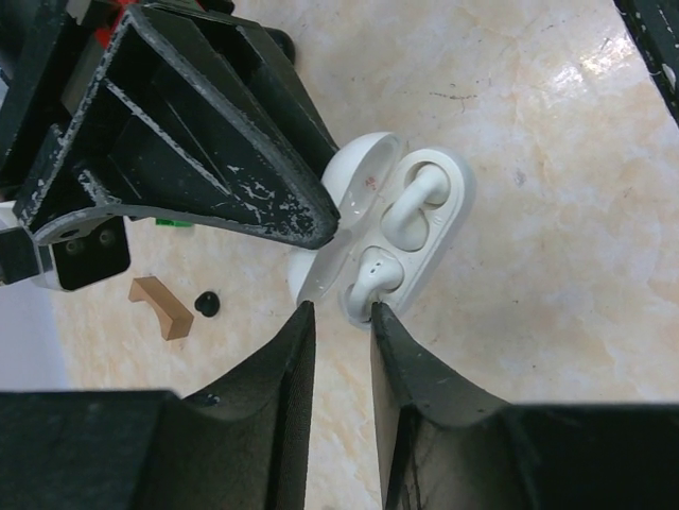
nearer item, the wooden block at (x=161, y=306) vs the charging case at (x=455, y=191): the charging case
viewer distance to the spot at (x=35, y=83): 139 millimeters
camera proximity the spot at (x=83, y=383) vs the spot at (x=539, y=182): the spot at (x=539, y=182)
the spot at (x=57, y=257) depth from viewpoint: 208 millimeters
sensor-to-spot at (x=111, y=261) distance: 233 millimeters
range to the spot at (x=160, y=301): 452 millimeters
